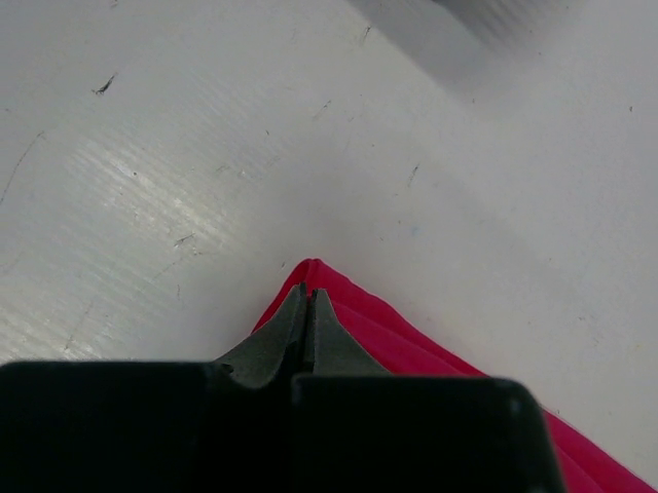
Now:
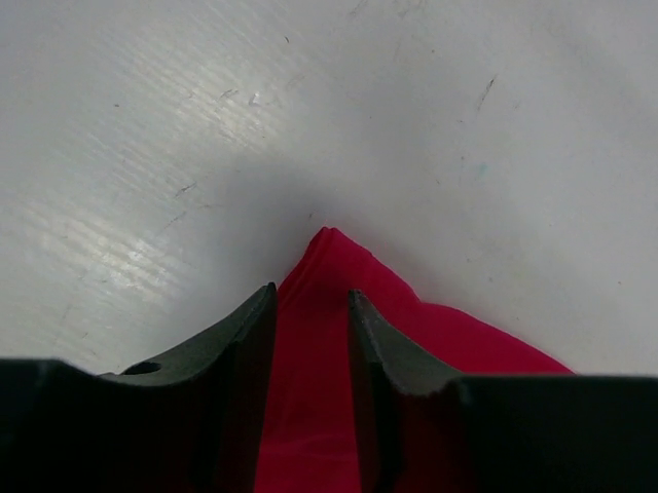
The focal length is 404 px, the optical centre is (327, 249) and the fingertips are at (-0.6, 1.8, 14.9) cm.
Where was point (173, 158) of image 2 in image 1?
[176, 214]
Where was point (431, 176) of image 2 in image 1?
[376, 234]
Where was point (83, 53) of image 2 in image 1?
[112, 134]
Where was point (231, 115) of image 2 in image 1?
[223, 184]
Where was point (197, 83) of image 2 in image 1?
[198, 160]
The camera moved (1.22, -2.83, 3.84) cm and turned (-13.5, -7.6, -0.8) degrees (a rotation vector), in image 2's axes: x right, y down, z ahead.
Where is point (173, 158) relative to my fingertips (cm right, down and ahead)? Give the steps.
Match in image 1: (176, 214)
Lens distortion: small
With the camera's turn undone = (176, 214) rotated by (13.5, 7.6, 0.8) degrees = (230, 116)
Shift in x = 230 − 173 = 57 px
Pixels from centre = 230 − 327 = -97 px
Depth = (focal length × move right − pixels from centre × move ahead) / shift = (404 × 1.22 − (-97) × 3.84) / 57 = (492.88 − (-372.48)) / 57 = 865.36 / 57 = 15.2 cm
Right of the camera = (x − centre x) × depth / focal length = (173 − 327) × 15.2 / 404 = -5.8 cm
Down from the camera = (y − centre y) × depth / focal length = (158 − 249) × 15.2 / 404 = -3.4 cm
From the fingertips = (right, down, depth) − fingertips = (-5.8, -3.4, 15.2) − (-0.6, 1.8, 14.9) = (-5.2, -5.2, 0.3) cm
Between the fingers? no
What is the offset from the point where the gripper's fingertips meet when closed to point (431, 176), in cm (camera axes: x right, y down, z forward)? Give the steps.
Match in image 1: (376, 234)
Lens distortion: small
With the camera's turn undone = (376, 234) rotated by (13.5, 7.6, 0.8) degrees = (436, 135)
Shift in y = 135 − 176 = -41 px
Pixels from centre = 135 − 249 = -114 px
Depth = (focal length × move down − pixels from centre × move ahead) / shift = (404 × (-2.83) − (-114) × 3.84) / (-41) = (-1143.32 − (-437.76)) / (-41) = -705.56 / (-41) = 17.2 cm
Right of the camera = (x − centre x) × depth / focal length = (431 − 327) × 17.2 / 404 = 4.4 cm
Down from the camera = (y − centre y) × depth / focal length = (176 − 249) × 17.2 / 404 = -3.1 cm
From the fingertips = (right, down, depth) − fingertips = (4.4, -3.1, 17.2) − (-0.6, 1.8, 14.9) = (5.0, -4.9, 2.3) cm
Between the fingers? no
